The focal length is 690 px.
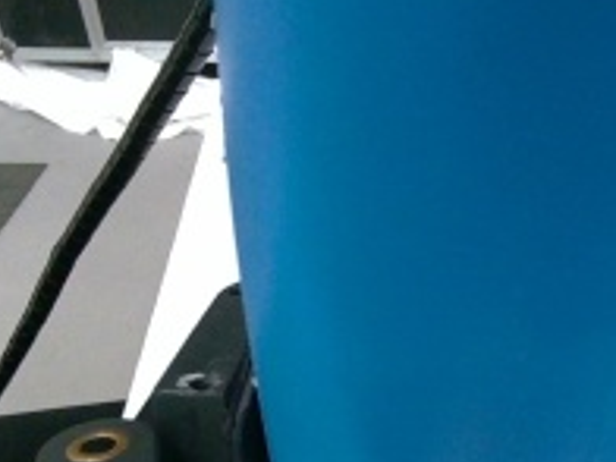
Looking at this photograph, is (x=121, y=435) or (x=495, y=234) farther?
(x=121, y=435)

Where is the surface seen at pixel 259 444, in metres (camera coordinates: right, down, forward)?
(-0.006, 0.025, 0.080)

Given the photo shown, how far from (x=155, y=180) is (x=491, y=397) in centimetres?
167.7

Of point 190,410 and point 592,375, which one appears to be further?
point 190,410

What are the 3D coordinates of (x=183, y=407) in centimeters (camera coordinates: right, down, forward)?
(-1.3, 1.9, 7.3)

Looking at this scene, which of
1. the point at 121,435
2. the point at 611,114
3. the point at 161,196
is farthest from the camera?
the point at 161,196

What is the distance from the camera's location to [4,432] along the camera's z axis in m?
0.343

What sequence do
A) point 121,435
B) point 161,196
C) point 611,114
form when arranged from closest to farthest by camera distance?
point 611,114 → point 121,435 → point 161,196

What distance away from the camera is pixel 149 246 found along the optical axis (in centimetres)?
146.7

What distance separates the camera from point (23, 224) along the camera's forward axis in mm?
1520

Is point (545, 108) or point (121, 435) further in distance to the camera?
point (121, 435)

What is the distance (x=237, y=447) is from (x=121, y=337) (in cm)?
123.5

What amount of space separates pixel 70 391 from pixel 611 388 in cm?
121.7

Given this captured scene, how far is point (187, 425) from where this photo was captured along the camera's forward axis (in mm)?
73

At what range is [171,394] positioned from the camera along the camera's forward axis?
0.074m

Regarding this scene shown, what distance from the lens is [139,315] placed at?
1301 mm

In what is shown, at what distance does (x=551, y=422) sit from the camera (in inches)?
1.90

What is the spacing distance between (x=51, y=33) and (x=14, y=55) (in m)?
0.142

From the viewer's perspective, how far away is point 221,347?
8.4cm

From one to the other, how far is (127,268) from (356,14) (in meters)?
1.421

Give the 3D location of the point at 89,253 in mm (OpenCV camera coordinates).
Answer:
(-443, 49, 1467)

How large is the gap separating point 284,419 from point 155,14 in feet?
6.157

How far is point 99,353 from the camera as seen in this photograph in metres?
1.229
